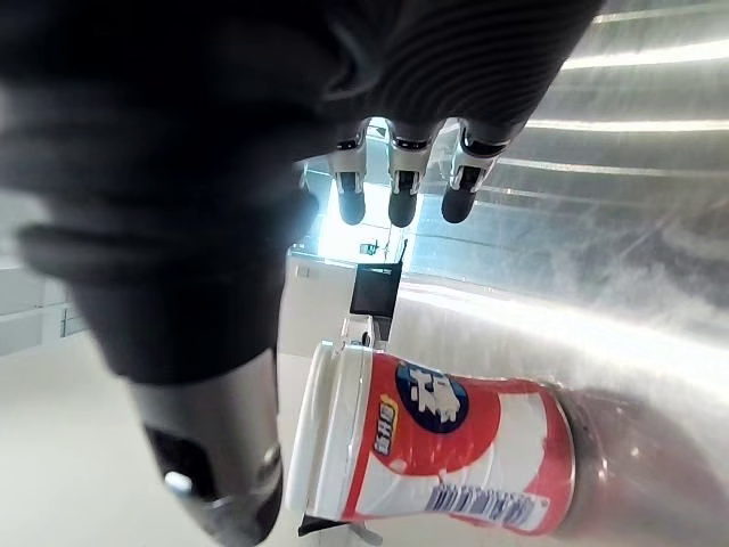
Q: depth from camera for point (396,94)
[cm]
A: ~7.6 cm
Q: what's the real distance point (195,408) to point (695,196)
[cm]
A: ~17.4 cm
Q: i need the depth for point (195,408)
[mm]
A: ~63 mm
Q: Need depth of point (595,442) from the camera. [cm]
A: ~12.9 cm
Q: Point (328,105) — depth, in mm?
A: ~60 mm
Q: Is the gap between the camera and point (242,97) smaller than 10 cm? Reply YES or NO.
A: YES
